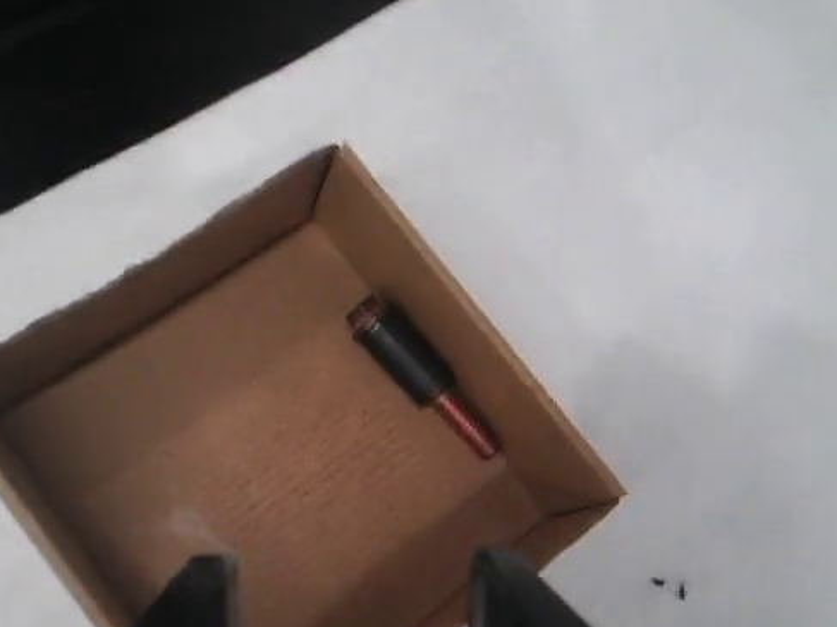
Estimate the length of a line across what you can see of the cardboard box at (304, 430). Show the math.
True size ≈ 14.4 cm
Opposite edges: (85, 607), (468, 298)
Size in pixels = √((468 − 85)² + (607 − 298)²) = 492 px
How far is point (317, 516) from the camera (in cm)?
29.5
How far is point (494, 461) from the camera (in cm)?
30.8
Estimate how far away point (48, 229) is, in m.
0.307
